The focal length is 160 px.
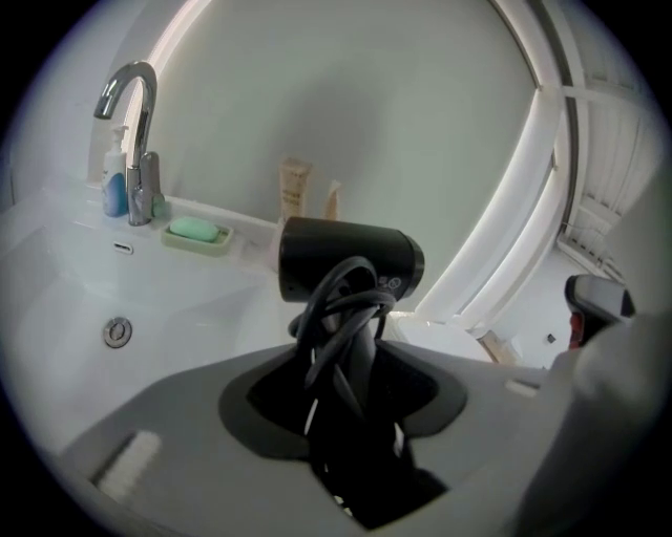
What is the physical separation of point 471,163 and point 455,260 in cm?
55.8

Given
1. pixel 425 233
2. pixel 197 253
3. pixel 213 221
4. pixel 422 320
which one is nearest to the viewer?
pixel 197 253

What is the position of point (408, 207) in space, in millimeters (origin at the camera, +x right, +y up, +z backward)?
(270, 230, -554)

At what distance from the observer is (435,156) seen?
18.01 inches

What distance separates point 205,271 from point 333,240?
0.637 feet

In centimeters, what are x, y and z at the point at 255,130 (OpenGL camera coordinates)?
(-20.5, 34.1, -29.4)

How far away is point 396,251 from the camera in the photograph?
118 mm

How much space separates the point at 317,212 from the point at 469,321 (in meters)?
1.789

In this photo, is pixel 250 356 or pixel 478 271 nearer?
pixel 250 356

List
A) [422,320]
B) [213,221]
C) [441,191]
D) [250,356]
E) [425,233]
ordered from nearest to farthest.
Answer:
[250,356]
[213,221]
[441,191]
[425,233]
[422,320]

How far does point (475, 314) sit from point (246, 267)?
189.7 centimetres

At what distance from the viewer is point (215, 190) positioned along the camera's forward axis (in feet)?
1.128

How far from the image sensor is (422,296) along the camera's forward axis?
970mm

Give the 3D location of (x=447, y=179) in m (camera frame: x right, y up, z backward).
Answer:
(0.451, 0.361, -0.527)

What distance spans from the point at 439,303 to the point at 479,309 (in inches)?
32.67

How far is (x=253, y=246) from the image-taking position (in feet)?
0.927

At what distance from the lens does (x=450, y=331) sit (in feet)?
3.214

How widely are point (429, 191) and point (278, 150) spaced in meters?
0.551

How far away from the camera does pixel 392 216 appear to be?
55.8cm

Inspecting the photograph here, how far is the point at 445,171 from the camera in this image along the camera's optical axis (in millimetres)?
502

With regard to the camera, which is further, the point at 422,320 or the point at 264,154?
the point at 422,320

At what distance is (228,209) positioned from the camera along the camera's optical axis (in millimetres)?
383

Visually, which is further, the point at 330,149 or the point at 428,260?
the point at 428,260
